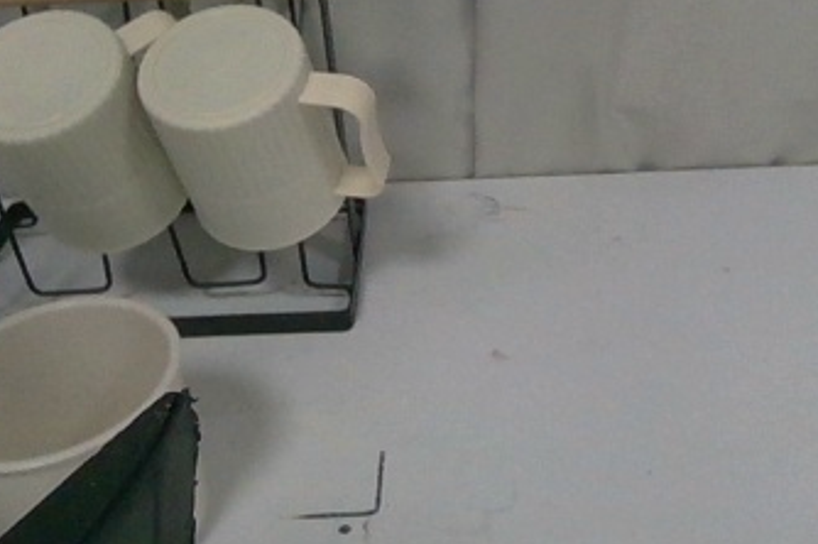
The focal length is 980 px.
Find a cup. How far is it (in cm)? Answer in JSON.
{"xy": [238, 104], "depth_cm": 41.5}
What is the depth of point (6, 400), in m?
0.387
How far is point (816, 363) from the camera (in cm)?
48.7
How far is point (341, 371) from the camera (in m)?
0.487
